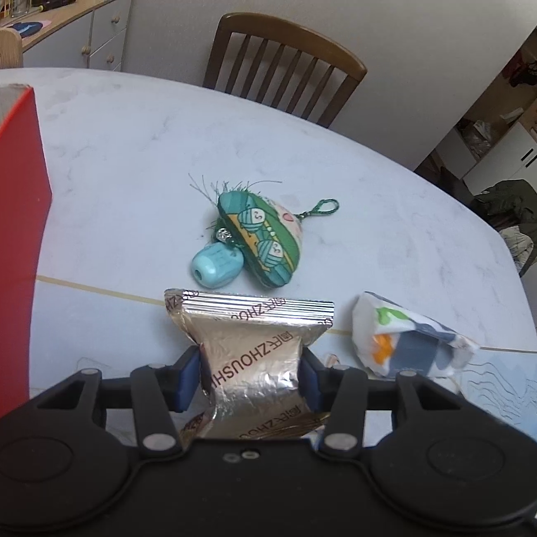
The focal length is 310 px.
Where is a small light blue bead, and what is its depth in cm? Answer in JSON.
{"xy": [217, 271], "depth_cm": 20.9}
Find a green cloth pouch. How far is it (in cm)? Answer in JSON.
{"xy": [262, 240], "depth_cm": 21.2}
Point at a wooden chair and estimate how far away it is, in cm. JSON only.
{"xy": [283, 74], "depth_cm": 79.2}
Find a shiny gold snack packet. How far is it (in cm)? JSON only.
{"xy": [254, 355], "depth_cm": 13.7}
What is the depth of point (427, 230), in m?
0.367
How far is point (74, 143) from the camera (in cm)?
24.2
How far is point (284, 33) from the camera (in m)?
0.643
